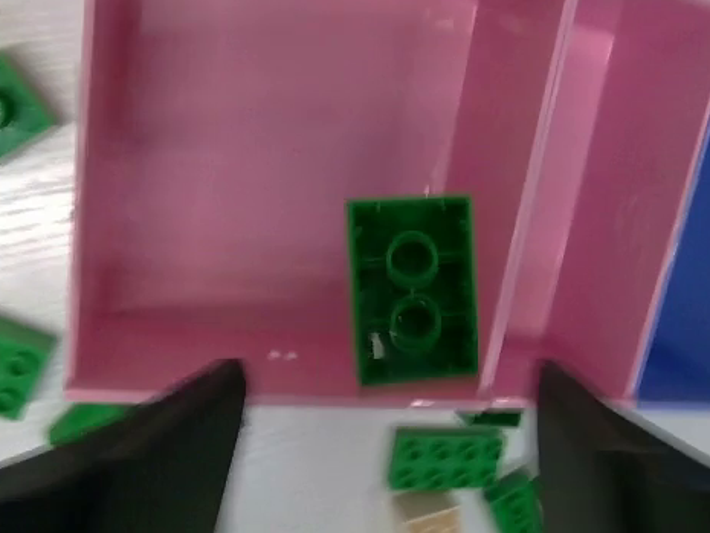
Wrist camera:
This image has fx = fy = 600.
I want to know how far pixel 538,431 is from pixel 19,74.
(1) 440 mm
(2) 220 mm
2

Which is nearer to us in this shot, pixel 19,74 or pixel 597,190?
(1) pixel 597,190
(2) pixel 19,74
2

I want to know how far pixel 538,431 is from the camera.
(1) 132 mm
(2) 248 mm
1

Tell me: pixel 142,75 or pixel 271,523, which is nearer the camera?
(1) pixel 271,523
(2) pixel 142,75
2

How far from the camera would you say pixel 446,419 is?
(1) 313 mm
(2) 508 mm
1

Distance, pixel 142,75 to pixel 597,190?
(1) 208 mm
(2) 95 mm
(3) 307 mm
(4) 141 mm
1

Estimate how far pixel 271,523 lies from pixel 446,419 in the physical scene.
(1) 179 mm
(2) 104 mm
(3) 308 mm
2

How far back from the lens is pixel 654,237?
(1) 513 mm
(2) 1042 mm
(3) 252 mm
3

